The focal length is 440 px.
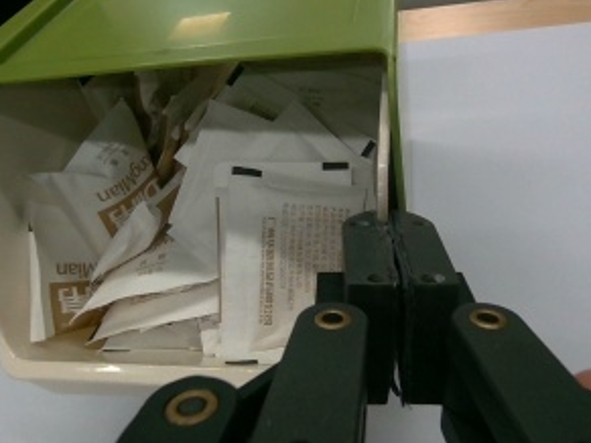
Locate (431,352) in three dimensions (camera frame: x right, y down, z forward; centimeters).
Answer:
(2.4, 2.4, 7.7)

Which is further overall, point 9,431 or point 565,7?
point 565,7

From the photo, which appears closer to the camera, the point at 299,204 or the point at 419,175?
the point at 299,204

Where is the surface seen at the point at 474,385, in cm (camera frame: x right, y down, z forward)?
(2.6, 2.4, 6.1)

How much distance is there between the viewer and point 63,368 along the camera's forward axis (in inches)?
5.74

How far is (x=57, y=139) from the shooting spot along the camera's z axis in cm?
17.8

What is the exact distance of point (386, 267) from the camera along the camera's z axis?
82 mm

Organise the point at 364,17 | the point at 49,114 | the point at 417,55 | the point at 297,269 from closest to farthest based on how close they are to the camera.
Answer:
1. the point at 364,17
2. the point at 297,269
3. the point at 49,114
4. the point at 417,55

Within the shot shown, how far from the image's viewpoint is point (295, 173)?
137 mm

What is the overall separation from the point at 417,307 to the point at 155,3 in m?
0.142

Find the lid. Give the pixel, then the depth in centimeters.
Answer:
[224,25], 12.8 centimeters

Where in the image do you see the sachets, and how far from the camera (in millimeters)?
[285,261], 134 millimeters

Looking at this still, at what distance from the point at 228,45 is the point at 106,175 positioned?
0.256ft

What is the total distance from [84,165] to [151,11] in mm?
61

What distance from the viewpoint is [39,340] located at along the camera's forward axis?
155mm

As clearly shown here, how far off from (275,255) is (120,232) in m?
0.067

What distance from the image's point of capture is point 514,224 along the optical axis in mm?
212

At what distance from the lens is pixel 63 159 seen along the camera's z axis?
0.179 metres

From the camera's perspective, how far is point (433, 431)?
6.44 inches
